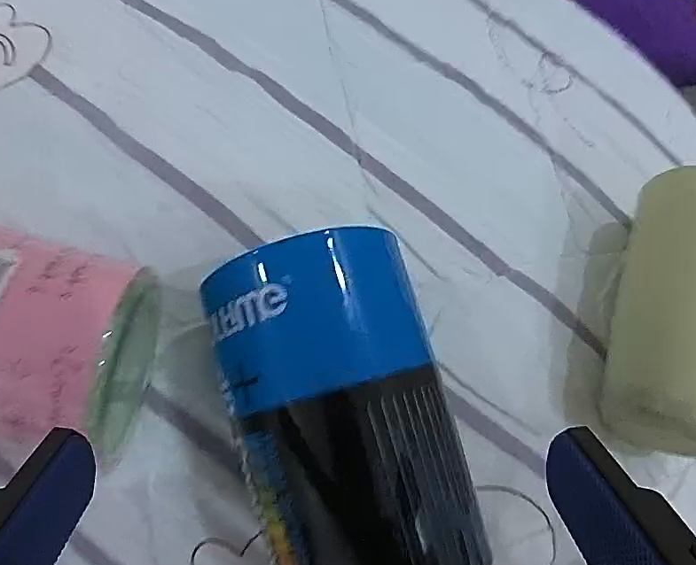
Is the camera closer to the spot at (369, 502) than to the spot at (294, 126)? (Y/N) Y
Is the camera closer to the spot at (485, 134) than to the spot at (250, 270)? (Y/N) N
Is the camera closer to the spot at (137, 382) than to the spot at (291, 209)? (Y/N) Y
